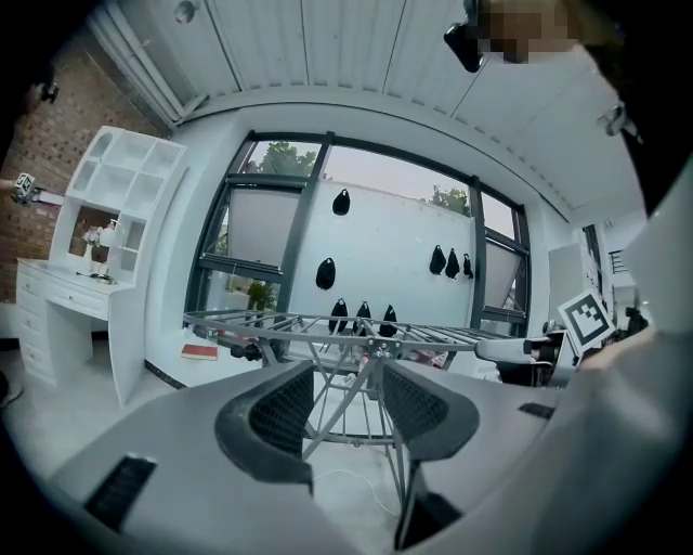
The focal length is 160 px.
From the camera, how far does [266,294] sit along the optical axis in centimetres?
129.0

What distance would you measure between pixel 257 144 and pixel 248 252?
1.29 m

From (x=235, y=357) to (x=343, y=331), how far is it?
85.6 centimetres

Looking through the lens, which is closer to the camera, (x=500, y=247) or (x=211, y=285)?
(x=211, y=285)

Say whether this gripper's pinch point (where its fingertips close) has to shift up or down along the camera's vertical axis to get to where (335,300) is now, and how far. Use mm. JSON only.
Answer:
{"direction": "down", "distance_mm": 120}

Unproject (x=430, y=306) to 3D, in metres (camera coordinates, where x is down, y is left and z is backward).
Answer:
(0.238, -0.698, -1.320)

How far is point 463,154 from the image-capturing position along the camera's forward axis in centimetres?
123.8

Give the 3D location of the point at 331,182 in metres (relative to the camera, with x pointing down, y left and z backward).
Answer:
(-0.873, 0.158, -1.363)

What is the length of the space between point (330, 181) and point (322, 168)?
0.474ft

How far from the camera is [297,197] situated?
53.45 inches

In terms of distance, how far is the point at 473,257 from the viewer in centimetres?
137.2

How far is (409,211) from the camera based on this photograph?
138.9cm

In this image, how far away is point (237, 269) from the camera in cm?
115.6

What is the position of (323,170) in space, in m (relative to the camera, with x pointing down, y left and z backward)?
(-1.000, 0.241, -1.350)

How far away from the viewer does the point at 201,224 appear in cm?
112.1

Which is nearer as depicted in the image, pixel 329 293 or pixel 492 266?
pixel 329 293

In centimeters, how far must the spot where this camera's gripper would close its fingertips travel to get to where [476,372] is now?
96.6

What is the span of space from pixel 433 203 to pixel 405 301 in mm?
1025

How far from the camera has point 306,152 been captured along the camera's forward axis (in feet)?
4.66

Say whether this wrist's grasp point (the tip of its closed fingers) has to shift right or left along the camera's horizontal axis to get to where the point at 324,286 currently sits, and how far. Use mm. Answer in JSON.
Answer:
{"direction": "left", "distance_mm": 198}

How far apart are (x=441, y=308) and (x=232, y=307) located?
1.87m

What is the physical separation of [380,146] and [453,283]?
154.1cm

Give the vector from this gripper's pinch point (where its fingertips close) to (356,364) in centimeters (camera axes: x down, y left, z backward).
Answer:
(61.1, -5.0, -106.9)

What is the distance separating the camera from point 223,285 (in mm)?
1301
